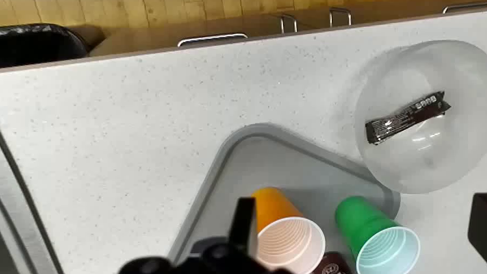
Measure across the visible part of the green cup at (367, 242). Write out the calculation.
Physical size ≈ 12.4 cm
Edges: (335, 220), (409, 270)
Size in the image = √((409 - 335)² + (270 - 220)²) = 89 px
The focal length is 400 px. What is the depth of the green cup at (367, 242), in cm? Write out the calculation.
Depth = focal length · physical size / size in the image = 400 · 12.4 / 89 = 55.7 cm
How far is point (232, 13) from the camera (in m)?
1.272
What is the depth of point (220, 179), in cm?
53.9
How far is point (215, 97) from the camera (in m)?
0.495
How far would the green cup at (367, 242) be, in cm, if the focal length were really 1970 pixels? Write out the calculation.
Depth = focal length · physical size / size in the image = 1970 · 12.4 / 89 = 274.5 cm
